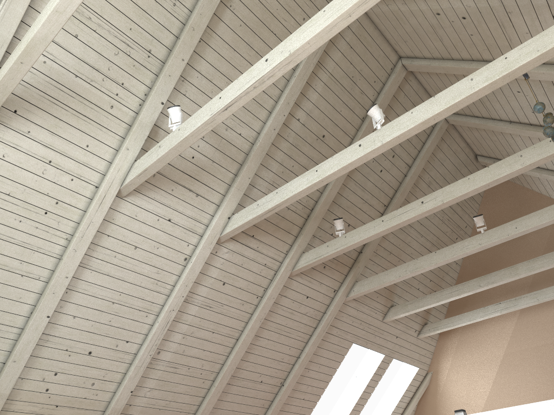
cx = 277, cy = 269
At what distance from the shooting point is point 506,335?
13.6 feet

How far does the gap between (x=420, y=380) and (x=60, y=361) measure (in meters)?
3.36

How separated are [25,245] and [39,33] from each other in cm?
92

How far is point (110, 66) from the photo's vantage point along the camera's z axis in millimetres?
1948

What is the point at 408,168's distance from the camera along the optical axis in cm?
325

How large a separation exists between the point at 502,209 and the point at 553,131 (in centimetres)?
209

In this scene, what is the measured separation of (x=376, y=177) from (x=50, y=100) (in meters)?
1.98

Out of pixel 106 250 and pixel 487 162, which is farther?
pixel 487 162

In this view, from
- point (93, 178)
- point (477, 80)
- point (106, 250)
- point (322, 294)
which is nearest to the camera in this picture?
point (477, 80)

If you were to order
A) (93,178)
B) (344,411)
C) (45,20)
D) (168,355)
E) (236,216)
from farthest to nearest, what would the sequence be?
(344,411), (168,355), (236,216), (93,178), (45,20)

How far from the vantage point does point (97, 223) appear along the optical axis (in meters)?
2.13

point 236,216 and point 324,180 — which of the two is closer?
point 324,180

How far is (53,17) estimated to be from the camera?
141 cm

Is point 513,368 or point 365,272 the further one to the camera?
point 513,368

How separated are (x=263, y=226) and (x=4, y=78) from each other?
1.47m

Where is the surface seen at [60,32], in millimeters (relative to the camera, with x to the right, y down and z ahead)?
(-821, -898, 1804)

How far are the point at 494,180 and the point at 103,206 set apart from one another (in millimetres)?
1809

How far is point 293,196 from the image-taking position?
2268 mm

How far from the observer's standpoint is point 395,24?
251 cm

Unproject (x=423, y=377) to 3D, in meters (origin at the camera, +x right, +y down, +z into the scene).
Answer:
(1.41, 1.05, 4.58)

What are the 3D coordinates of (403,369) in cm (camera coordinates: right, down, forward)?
(121, 97, 456)

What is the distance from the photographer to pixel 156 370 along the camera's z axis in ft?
8.88

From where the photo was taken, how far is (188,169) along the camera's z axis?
233 centimetres
